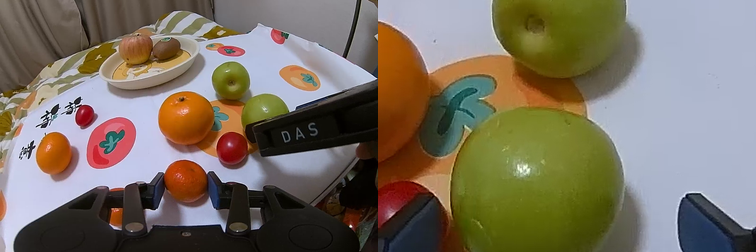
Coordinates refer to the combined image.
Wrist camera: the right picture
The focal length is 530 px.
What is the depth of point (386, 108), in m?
0.183
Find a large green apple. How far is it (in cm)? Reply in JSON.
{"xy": [538, 194], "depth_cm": 13.9}
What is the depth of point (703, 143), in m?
0.196
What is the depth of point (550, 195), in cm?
13.9
